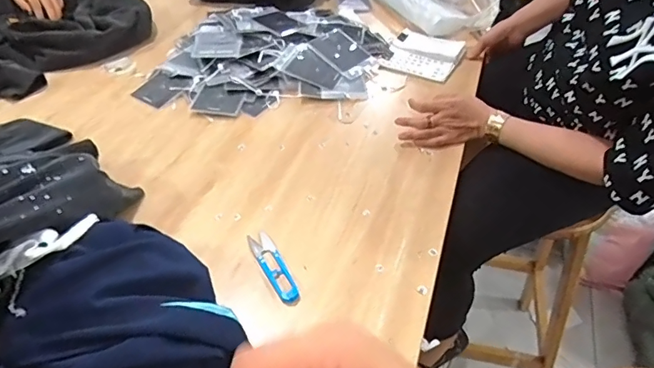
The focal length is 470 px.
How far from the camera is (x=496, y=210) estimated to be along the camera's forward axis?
74.6 cm

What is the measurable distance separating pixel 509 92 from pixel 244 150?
2.024ft

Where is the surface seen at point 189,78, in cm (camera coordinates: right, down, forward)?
(-25.9, -20.0, 89.2)

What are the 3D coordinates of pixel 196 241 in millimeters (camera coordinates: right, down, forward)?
(-176, 77, 654)

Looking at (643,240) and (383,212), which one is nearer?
(383,212)

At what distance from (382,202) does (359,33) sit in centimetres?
46.4

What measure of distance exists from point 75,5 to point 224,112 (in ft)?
1.625

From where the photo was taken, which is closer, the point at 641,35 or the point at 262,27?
the point at 641,35

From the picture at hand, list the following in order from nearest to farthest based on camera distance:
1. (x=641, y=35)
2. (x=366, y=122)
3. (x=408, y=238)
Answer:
(x=641, y=35) < (x=408, y=238) < (x=366, y=122)

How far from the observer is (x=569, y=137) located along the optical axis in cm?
65.3

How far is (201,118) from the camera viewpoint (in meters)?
0.829

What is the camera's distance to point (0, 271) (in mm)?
522

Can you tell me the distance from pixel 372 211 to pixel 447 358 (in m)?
0.526

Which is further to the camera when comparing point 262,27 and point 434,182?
point 262,27

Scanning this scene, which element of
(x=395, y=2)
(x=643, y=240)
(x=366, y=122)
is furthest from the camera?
(x=643, y=240)

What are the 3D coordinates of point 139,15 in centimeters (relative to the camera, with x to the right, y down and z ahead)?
(-38.6, -35.0, 97.4)

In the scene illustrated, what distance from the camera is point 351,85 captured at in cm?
88.0

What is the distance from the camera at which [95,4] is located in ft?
3.310

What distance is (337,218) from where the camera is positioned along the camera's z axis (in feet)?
2.207

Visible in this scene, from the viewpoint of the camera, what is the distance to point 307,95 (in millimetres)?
854

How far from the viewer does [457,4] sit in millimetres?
1155

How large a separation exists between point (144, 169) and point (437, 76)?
55.5cm

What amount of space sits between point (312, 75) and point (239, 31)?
0.605 feet
